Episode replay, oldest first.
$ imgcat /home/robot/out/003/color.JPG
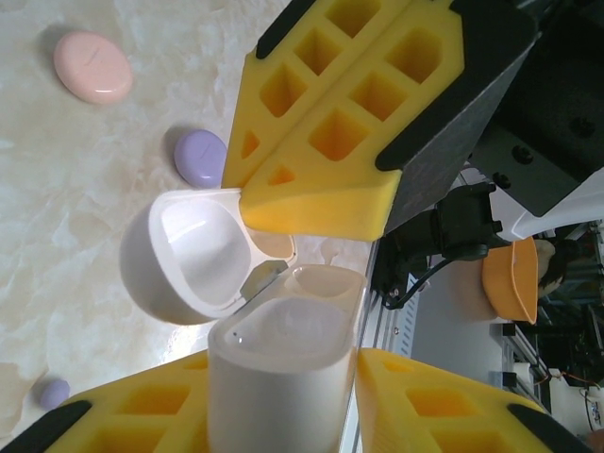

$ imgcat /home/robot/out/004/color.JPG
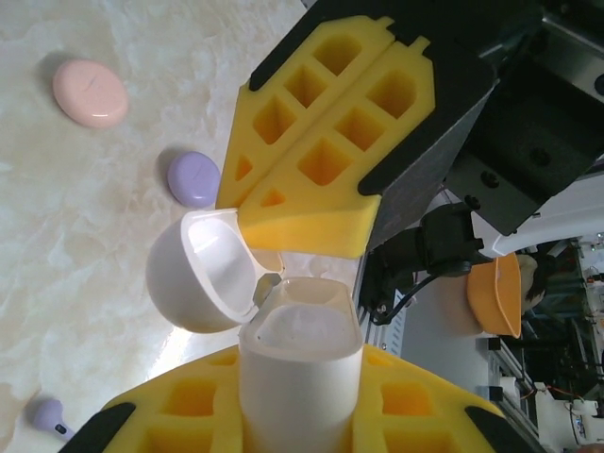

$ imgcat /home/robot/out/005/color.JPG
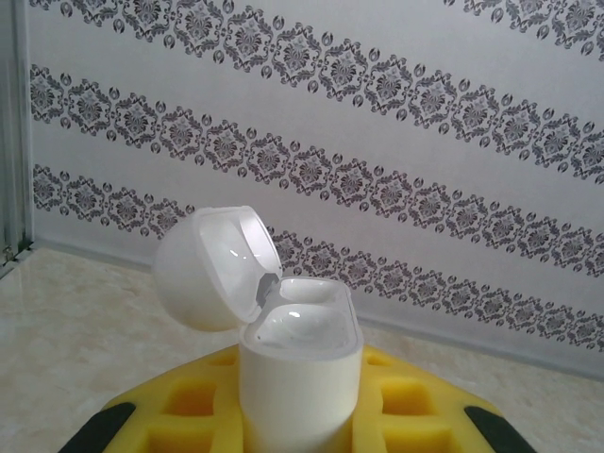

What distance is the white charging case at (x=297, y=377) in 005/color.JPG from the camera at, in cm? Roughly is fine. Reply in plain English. The z-distance from the camera to the white charging case at (x=297, y=377) in 005/color.JPG is 6 cm.
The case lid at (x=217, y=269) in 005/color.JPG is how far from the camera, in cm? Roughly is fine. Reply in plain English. The depth of the case lid at (x=217, y=269) in 005/color.JPG is 7 cm.
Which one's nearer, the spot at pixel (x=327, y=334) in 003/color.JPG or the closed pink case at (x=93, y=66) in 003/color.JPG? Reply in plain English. Between the spot at pixel (x=327, y=334) in 003/color.JPG and the closed pink case at (x=93, y=66) in 003/color.JPG, the lens is nearest to the spot at pixel (x=327, y=334) in 003/color.JPG.
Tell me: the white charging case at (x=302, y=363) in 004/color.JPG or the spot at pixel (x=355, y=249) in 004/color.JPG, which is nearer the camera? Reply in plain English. When the white charging case at (x=302, y=363) in 004/color.JPG and the spot at pixel (x=355, y=249) in 004/color.JPG are compared by distance to the camera, the closer is the white charging case at (x=302, y=363) in 004/color.JPG.
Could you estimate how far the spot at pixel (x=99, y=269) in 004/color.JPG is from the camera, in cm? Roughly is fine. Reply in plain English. The z-distance from the camera to the spot at pixel (x=99, y=269) in 004/color.JPG is 25 cm.
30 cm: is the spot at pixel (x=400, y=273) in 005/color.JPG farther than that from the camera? yes
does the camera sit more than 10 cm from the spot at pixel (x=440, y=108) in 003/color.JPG no
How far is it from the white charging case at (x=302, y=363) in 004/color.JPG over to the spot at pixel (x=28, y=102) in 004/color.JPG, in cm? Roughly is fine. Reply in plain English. The actual distance between the white charging case at (x=302, y=363) in 004/color.JPG and the spot at pixel (x=28, y=102) in 004/color.JPG is close to 28 cm.
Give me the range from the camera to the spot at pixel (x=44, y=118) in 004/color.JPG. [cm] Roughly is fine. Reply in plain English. From the lens, the spot at pixel (x=44, y=118) in 004/color.JPG is about 25 cm away.
